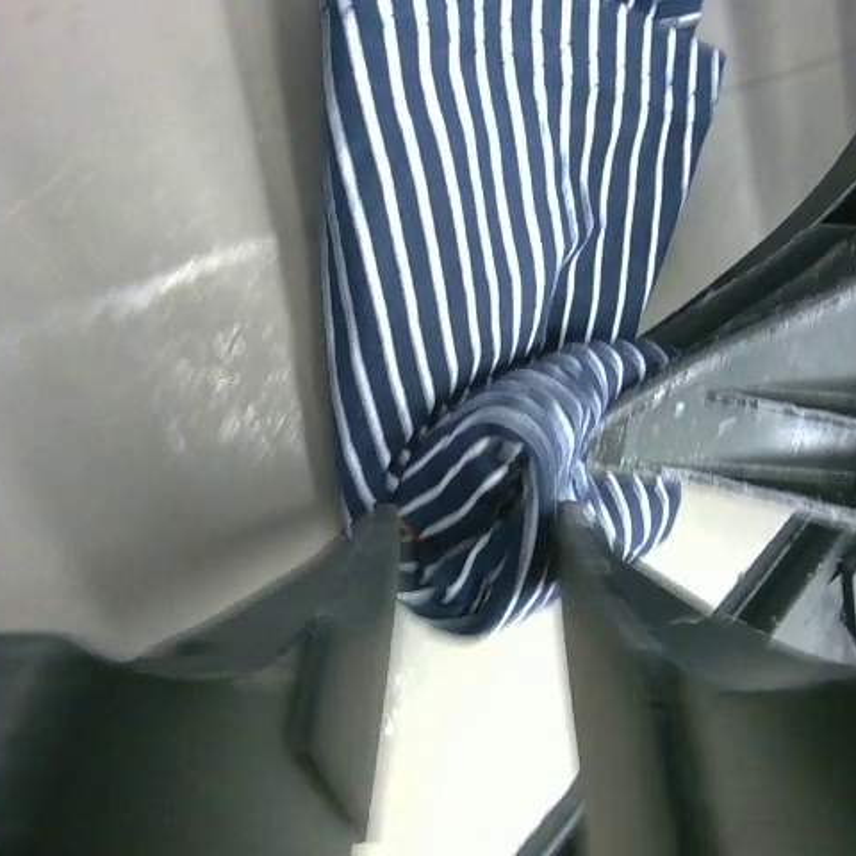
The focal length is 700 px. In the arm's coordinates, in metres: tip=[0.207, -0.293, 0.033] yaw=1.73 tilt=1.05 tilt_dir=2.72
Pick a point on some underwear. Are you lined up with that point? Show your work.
Underwear: pixel (482, 234)
Spot straight below the gripper: (475, 518)
Error right in the image ≈ 0.003 m
Error up in the image ≈ 0.061 m
Image right, in the arm's axes = (cos(yaw), sin(yaw)) = (cos(1.73), sin(1.73)) = (-0.159, 0.987)
Image up, in the arm's axes = (-sin(yaw), cos(yaw)) = (-0.987, -0.159)
Move = error right · image right + error up · image up = 0.003 · (-0.159, 0.987) + 0.061 · (-0.987, -0.159) = (-0.061, -0.007) m
Goal = tip + move = (0.207, -0.293) + (-0.061, -0.007) = (0.146, -0.300) m
Length of the move = √((-0.061)² + (-0.007)²) = 0.061 m
Lined up (within 0.02 m)? 0.061 ≥ 0.02, so no
